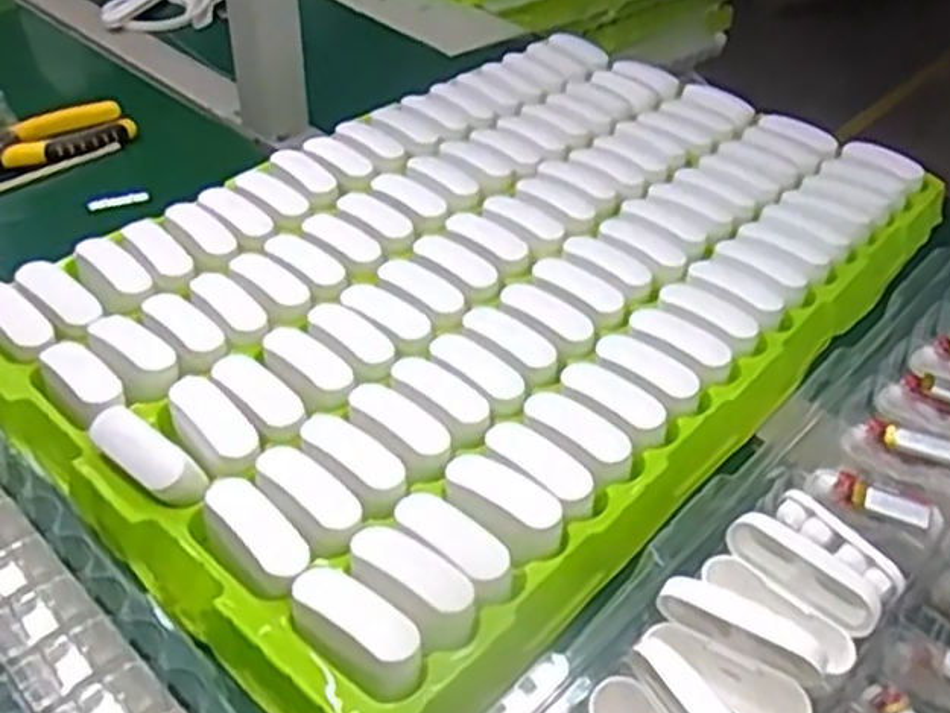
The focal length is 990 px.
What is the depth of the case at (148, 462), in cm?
48.7
